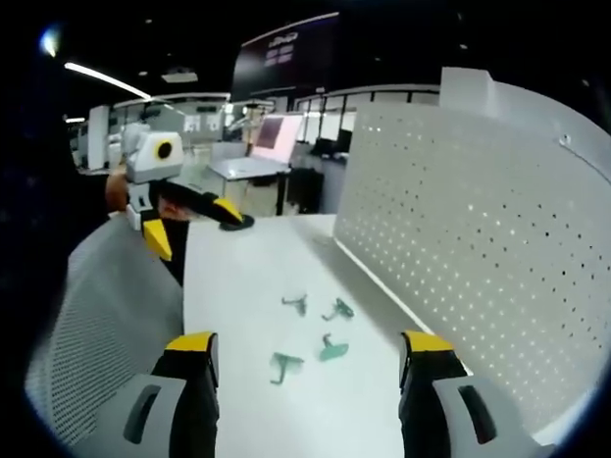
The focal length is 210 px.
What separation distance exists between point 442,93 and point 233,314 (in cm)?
317.5

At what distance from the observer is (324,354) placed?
0.250 meters

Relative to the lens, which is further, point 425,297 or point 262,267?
point 262,267

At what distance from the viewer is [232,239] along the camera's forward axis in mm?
500

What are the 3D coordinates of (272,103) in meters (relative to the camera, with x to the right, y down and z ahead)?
(-0.766, -2.882, 4.092)

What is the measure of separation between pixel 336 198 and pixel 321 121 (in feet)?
10.130

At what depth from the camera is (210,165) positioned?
839 millimetres

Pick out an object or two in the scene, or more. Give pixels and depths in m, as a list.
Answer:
- white bench (241, 289): 0.351 m
- upright pegboard (482, 279): 0.212 m

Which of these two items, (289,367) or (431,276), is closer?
(289,367)

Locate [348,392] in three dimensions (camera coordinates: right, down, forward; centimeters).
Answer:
(5.5, 20.8, 20.0)

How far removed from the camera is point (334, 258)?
0.488 metres

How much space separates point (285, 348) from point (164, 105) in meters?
6.132

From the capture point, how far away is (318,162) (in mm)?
2710

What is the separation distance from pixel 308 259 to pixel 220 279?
20.1 cm

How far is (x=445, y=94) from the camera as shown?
6.022 ft

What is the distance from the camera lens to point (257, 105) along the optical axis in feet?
13.594

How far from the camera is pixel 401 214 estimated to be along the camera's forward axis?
1.162 ft

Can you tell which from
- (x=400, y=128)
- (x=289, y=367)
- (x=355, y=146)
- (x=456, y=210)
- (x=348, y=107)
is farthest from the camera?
(x=348, y=107)
